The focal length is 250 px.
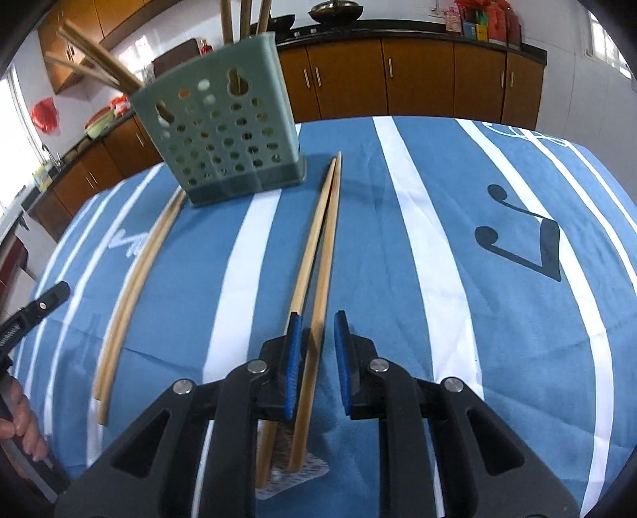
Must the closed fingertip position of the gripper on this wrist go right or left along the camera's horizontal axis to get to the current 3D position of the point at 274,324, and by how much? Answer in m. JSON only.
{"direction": "left", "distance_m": 0.027}

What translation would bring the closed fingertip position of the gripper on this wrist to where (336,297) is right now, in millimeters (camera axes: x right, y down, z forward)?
(10, -14, 17)

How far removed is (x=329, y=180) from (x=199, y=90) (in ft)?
0.46

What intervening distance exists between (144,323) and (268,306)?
11.2 cm

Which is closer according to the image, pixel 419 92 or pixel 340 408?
pixel 340 408

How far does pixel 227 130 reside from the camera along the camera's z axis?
0.17 meters

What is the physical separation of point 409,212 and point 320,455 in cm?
17.3

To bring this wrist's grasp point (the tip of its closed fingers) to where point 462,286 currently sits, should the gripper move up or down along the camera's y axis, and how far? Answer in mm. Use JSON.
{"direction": "up", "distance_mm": 20}

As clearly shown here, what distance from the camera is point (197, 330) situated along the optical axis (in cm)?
14.7

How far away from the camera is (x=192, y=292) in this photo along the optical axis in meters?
0.17

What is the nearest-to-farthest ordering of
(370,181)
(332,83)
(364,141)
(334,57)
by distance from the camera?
(370,181) → (364,141) → (334,57) → (332,83)

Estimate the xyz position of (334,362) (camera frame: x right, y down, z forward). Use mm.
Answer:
(9, 54, 122)

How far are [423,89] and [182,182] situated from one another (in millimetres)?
1378

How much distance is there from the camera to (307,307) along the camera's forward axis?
145 mm

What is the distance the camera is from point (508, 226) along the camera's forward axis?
152mm

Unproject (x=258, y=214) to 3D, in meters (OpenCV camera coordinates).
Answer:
(-0.052, -0.040, 0.208)

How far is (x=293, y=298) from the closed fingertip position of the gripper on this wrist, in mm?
27

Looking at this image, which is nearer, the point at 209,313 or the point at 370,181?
the point at 209,313

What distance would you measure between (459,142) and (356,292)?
0.24m

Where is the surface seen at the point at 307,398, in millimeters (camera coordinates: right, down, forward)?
(-5, 71, 111)

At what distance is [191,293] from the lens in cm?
16.8

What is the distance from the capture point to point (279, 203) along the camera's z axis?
212 millimetres

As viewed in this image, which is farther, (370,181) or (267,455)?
(370,181)

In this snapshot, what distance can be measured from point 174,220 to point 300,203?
14.4 centimetres

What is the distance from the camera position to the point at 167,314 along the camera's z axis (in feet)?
0.52

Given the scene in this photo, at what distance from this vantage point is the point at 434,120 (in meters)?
0.28

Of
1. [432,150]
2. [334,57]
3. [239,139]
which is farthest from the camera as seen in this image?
[334,57]
